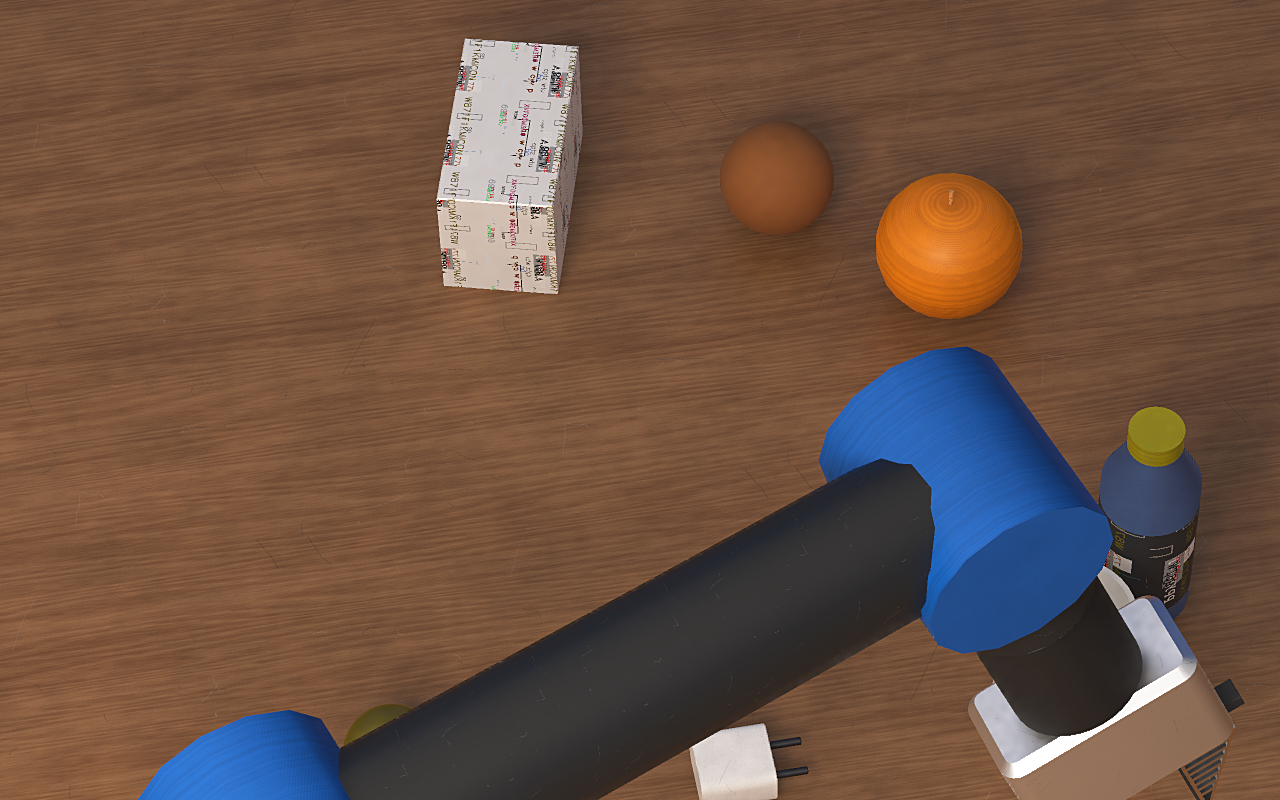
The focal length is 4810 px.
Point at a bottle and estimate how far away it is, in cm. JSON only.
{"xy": [1153, 508], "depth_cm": 255.7}
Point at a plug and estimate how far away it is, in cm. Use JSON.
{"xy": [740, 764], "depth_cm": 256.6}
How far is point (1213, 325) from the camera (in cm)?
276.8
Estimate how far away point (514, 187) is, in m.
2.737
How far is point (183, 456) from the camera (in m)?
2.727
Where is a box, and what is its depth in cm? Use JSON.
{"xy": [510, 166], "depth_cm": 274.6}
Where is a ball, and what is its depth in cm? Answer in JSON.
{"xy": [776, 178], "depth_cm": 276.5}
